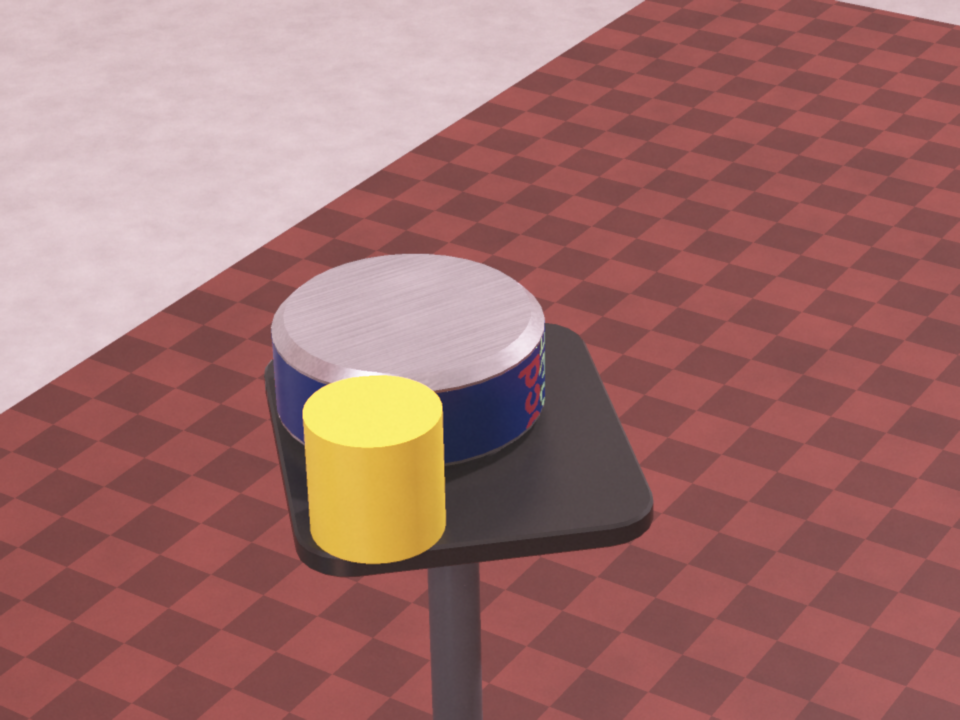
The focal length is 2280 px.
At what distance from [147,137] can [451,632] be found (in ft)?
8.54

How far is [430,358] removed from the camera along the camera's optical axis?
681 millimetres

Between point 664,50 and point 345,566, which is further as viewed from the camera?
point 664,50

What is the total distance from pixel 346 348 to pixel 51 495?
1.372ft

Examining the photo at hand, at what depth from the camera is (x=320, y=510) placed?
65.0cm

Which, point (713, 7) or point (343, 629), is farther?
point (713, 7)

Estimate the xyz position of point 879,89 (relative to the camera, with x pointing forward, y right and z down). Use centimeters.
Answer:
(145.9, 25.6, -17.3)

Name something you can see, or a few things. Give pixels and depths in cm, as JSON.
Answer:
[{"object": "cylinder", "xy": [375, 468], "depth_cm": 63.4}]

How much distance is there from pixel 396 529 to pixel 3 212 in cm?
251.3

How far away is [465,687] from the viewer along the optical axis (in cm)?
75.4

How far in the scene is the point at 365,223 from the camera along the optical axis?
130.7 cm

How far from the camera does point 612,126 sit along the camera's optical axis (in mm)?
1417

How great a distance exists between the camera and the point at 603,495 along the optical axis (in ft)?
2.23

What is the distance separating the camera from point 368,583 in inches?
39.45

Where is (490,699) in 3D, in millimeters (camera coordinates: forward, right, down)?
(931, 4, 139)

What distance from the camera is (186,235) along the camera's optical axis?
300.0 cm

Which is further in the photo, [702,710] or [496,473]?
[702,710]

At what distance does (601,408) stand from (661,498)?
0.34 meters
